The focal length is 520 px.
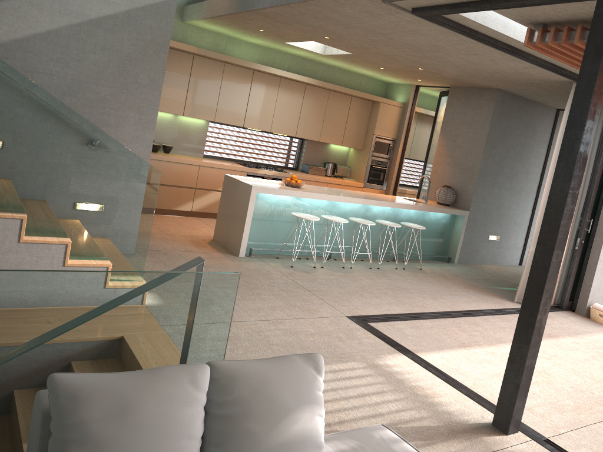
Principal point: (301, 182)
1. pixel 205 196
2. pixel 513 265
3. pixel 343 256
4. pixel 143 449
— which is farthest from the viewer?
pixel 513 265

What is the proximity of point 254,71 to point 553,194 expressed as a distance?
6.03 m

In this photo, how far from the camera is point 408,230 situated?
8161 mm

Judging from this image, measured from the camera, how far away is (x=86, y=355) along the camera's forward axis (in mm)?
2071

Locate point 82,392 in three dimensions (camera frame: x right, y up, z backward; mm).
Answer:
(-603, -579, -1434)

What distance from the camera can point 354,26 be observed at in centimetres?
594

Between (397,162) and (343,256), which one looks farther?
(397,162)

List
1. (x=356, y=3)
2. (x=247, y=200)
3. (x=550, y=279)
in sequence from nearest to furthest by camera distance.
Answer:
(x=550, y=279) < (x=356, y=3) < (x=247, y=200)

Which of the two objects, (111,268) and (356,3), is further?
(356,3)

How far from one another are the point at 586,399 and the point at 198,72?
21.1 feet

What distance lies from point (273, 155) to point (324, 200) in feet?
9.00

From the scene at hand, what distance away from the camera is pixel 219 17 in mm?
7098

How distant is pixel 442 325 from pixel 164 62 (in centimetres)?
399

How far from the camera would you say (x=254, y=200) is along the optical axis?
6353mm

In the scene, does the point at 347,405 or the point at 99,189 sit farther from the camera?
the point at 99,189

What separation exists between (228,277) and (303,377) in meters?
0.66

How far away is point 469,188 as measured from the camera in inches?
341

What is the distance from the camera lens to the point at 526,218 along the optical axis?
954 cm

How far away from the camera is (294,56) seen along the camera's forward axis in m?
9.32

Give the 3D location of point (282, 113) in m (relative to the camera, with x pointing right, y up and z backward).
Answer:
(-0.32, 1.18, -8.96)

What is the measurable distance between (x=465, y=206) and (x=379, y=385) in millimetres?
5537

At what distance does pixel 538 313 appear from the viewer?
3293 mm

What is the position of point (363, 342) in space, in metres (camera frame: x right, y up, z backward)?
(0.53, -1.37, -4.46)
